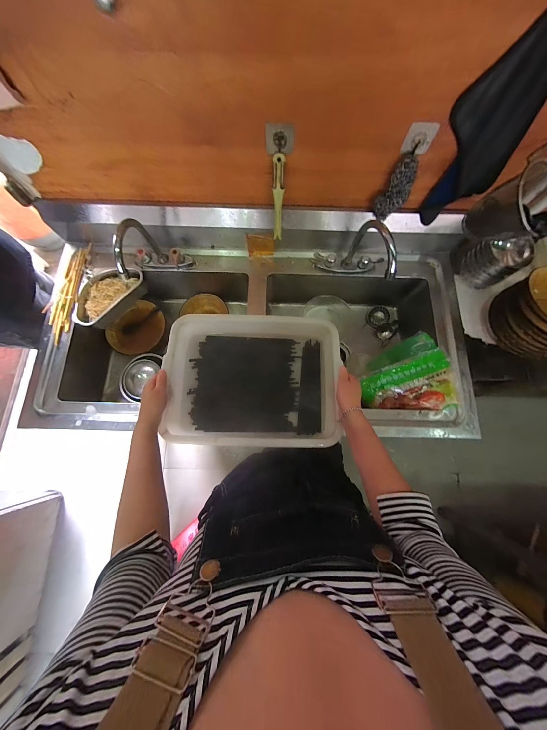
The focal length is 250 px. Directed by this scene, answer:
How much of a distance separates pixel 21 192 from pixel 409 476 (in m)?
1.843

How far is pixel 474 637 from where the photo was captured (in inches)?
6.60

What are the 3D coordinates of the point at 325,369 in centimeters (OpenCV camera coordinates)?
(13.2, 1.0, 62.9)

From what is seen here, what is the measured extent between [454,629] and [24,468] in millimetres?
1912

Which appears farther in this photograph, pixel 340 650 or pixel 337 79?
pixel 337 79

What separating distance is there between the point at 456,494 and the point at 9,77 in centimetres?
196.8

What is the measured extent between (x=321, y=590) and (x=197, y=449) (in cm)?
120.1

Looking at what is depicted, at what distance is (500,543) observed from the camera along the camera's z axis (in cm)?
104.0

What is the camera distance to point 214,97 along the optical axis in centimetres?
44.7

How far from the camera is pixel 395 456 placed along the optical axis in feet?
4.461

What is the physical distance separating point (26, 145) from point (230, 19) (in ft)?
1.629

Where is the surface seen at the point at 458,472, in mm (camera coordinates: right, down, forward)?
(956, 553, 1287)

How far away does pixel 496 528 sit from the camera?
1048 mm

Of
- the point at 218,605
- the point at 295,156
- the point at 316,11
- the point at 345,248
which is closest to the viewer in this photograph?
the point at 218,605

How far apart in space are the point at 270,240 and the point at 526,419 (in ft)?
5.013

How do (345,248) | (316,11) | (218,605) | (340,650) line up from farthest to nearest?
(345,248)
(316,11)
(218,605)
(340,650)

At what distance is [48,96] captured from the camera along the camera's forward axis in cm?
44.9

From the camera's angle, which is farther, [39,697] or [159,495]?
[159,495]

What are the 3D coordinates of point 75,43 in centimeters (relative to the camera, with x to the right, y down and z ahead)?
(-30.0, -48.7, 37.9)

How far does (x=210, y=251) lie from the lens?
747mm

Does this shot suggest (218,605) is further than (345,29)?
No

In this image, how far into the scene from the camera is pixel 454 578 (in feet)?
0.804

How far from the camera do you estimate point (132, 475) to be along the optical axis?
16.76 inches
